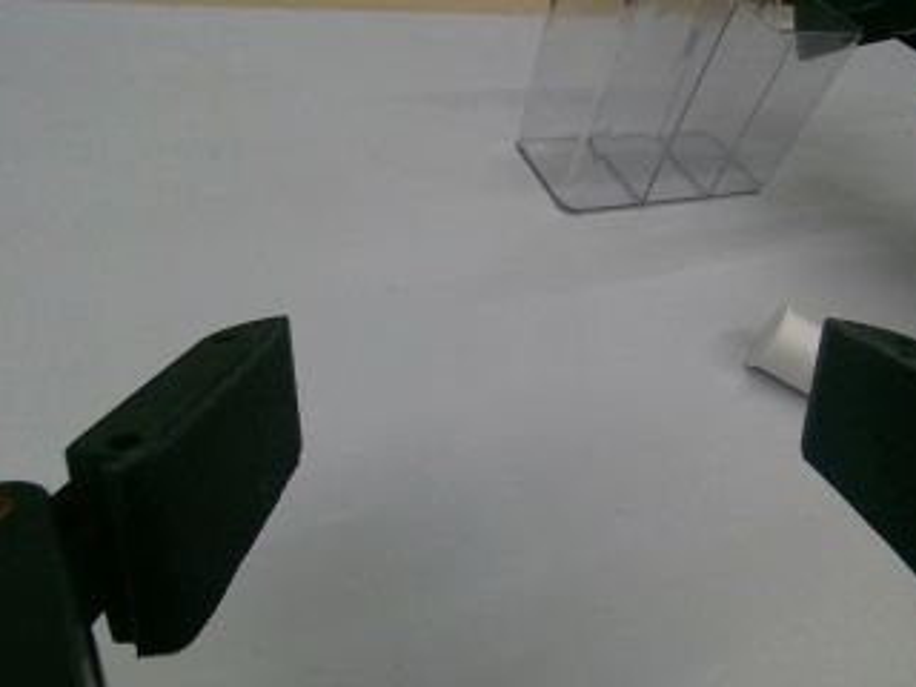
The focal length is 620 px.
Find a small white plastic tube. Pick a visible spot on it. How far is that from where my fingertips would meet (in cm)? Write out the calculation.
Where the fingertips would meet: at (568, 354), depth: about 11.2 cm
Small white plastic tube: at (782, 350), depth: about 22.9 cm
Forward = object depth - fingertip depth = 22.9 - 11.2 = 11.7 cm
Right of the fingertips: about 9.0 cm
Down from the fingertips: about 0.0 cm
Distance = sqrt(forward^2 + right^2 + down^2) = sqrt(11.7^2 + 9.0^2 + 0.0^2) = 14.8 cm
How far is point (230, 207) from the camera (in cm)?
24.0
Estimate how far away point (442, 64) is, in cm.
35.2
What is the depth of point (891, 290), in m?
0.30
